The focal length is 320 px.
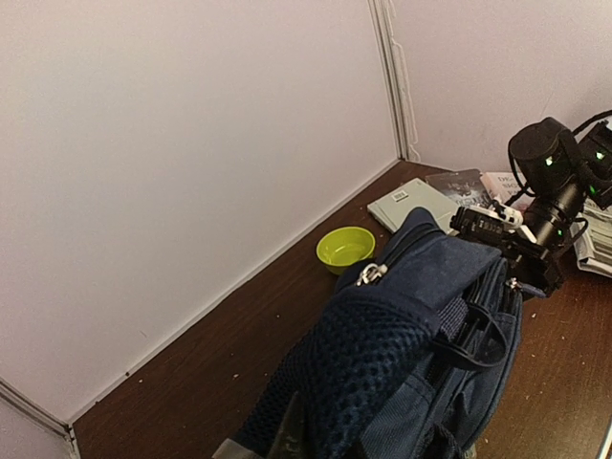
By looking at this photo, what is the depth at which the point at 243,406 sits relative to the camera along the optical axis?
45.0cm

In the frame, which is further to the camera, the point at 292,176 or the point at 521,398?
the point at 292,176

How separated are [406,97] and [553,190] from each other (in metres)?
0.682

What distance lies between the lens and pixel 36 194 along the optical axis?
37.7cm

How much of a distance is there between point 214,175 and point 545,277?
561 millimetres

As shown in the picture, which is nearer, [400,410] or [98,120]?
[400,410]

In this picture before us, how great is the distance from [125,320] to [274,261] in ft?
1.136

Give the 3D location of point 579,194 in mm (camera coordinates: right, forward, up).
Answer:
(301, 279, 51)

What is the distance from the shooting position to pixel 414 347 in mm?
86

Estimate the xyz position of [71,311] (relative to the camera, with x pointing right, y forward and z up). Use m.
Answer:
(-0.440, 0.461, -0.129)

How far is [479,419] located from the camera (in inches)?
5.58

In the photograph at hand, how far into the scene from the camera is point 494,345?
0.502ft

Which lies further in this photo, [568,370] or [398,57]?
[398,57]

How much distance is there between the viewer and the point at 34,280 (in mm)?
403

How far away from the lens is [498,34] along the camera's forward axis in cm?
55.3

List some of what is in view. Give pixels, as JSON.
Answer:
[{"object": "pale book", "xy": [421, 202]}]

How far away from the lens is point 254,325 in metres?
0.581

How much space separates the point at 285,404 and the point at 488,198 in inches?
28.11
